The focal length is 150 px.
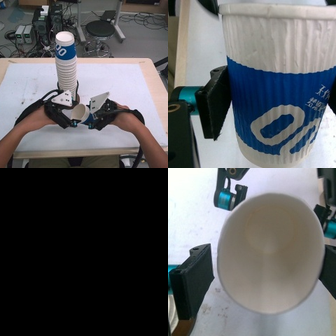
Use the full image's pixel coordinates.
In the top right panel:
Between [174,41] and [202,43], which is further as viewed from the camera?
[174,41]

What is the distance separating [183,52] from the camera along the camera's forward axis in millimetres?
219

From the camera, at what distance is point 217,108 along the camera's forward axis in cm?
7.9

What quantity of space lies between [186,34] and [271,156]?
20.8 cm

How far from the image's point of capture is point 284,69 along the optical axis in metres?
0.060

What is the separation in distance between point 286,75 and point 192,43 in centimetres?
19.8

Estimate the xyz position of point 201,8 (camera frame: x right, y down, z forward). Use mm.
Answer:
(-77, -117, 244)

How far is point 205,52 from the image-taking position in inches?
8.74

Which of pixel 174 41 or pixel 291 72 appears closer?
pixel 291 72

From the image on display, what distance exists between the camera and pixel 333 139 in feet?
0.671

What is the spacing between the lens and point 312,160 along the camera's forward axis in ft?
0.634

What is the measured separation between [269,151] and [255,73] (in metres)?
0.050

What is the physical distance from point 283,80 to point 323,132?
181 millimetres

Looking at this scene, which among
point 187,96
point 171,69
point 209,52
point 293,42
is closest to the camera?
point 293,42

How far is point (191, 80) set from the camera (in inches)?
8.17

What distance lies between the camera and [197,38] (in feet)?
0.745

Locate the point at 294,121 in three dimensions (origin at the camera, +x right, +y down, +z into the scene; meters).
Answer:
(0.022, 0.019, 0.076)
